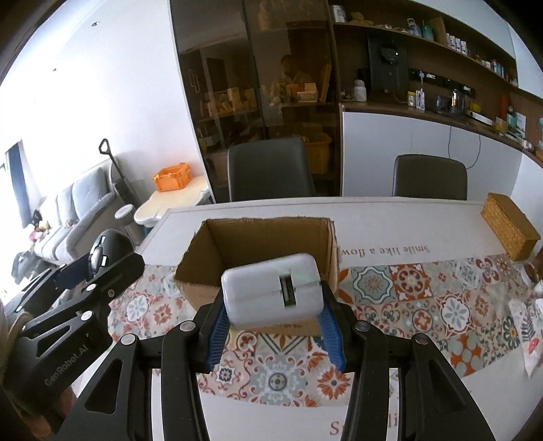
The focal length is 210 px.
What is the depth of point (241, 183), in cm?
97.4
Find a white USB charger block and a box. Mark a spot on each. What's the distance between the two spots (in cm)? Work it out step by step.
White USB charger block: pixel (276, 291), depth ≈ 8.7 cm
Box: pixel (223, 244), depth ≈ 41.3 cm
Difference across the image ≈ 10.4 cm
Depth difference = 41.3 - 8.7 = 32.6 cm
Distance = sqrt(difference across the image^2 + depth difference^2) = sqrt(10.4^2 + 32.6^2) = 34.2 cm
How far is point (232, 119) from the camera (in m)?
1.08
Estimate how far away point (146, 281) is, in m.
0.48
